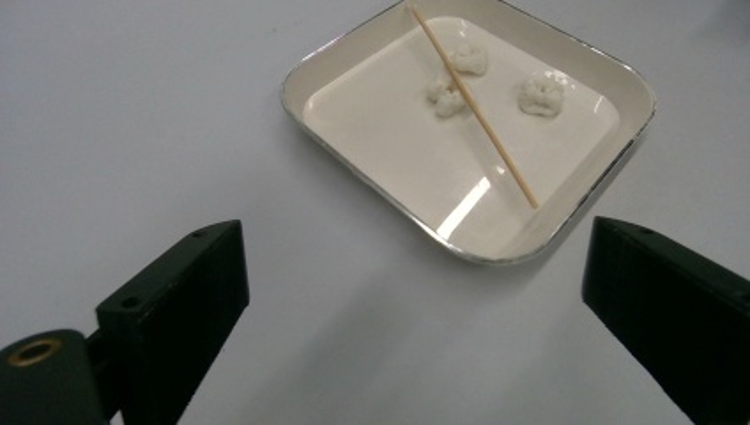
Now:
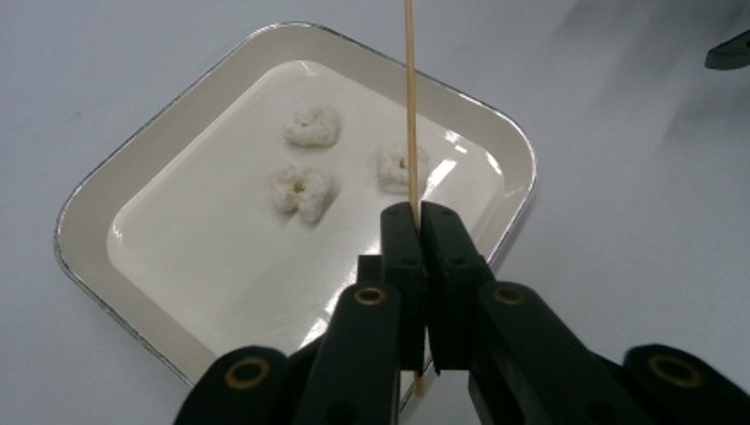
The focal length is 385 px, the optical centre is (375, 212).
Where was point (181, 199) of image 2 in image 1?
[360, 93]
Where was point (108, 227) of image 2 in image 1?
[306, 101]
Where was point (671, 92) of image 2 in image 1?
out of view
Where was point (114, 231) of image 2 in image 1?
[309, 104]
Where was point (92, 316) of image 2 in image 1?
[291, 158]
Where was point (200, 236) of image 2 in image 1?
[376, 119]
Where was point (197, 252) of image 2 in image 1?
[374, 128]
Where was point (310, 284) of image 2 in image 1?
[463, 162]
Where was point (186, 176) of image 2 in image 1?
[364, 79]
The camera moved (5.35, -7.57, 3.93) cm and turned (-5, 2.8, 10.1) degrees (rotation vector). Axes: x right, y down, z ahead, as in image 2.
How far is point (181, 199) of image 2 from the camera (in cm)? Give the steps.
Match in image 1: (360, 93)
Lens distortion: small
Corrected for the turn = (360, 93) rotated by (5, -2.8, -10.1) degrees = (316, 61)
Shift in y = 61 - 199 = -138 px
Pixels from centre = 61 - 212 = -151 px
Depth = (focal length × move down - pixels from centre × move ahead) / shift = (385 × (-7.57) - (-151) × 3.93) / (-138) = (-2914.45 - (-593.43)) / (-138) = -2321.02 / (-138) = 16.8 cm
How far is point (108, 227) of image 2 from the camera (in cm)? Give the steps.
Match in image 1: (306, 101)
Lens distortion: small
Corrected for the turn = (306, 101) rotated by (5, -2.8, -10.1) degrees = (262, 79)
Shift in x = 262 - 108 = 154 px
Pixels from centre = 262 - 375 = -113 px
Depth = (focal length × move right - pixels from centre × move ahead) / shift = (385 × 5.35 - (-113) × 3.93) / 154 = (2059.75 - (-444.09)) / 154 = 2503.84 / 154 = 16.3 cm
